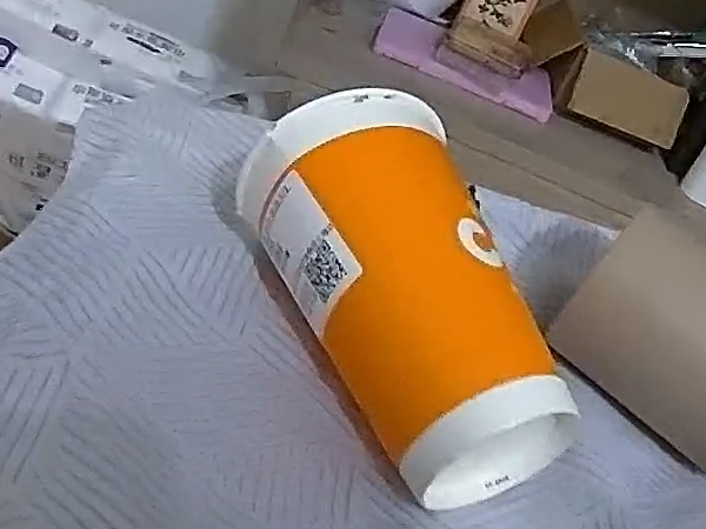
Q: Interpolating halfway from the orange paper cup toward the beige tumbler, is the new point to the right or left of where you started?
A: right
Q: Pushing the beige tumbler over toward the orange paper cup: left or right, camera view?
A: left
